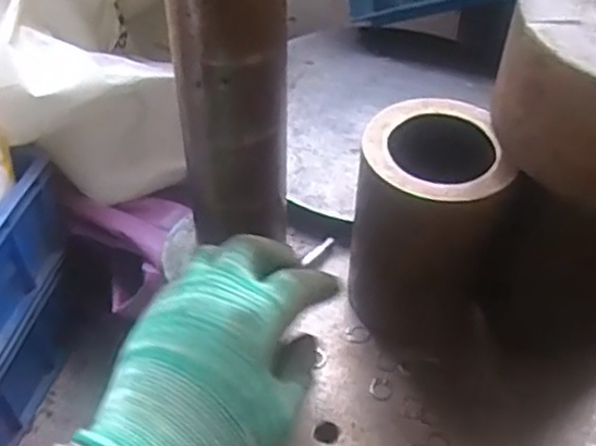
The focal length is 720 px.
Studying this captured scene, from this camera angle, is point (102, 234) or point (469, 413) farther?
point (102, 234)

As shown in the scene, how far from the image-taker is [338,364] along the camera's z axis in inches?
18.30

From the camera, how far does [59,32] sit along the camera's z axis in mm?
849

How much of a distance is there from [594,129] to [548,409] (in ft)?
0.66

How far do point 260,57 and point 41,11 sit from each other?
54.0 centimetres

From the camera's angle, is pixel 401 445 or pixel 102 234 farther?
pixel 102 234

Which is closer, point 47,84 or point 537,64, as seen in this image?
point 537,64

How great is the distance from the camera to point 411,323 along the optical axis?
469 mm

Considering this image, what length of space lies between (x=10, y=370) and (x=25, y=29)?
391 mm

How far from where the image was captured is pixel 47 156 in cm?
82.0

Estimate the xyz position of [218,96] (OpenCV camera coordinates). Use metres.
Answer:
(-0.044, -0.069, 0.393)

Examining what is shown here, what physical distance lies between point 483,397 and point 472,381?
1.2 centimetres

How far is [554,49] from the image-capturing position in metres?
0.32

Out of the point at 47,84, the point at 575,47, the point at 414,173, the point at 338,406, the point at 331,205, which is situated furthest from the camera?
the point at 47,84

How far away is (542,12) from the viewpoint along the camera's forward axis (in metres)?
0.34

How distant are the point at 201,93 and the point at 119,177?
522mm

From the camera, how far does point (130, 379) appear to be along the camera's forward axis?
1.125 ft

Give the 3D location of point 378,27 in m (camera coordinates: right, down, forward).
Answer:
(0.077, -0.188, 0.695)

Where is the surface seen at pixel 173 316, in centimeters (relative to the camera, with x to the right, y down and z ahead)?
(-6.1, 4.6, 35.1)

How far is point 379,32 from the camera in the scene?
2.278ft

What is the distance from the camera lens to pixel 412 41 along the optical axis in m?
0.69

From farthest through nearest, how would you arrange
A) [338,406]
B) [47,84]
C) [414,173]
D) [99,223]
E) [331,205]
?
[99,223] > [47,84] > [331,205] > [338,406] > [414,173]

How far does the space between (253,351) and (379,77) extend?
38.0 cm
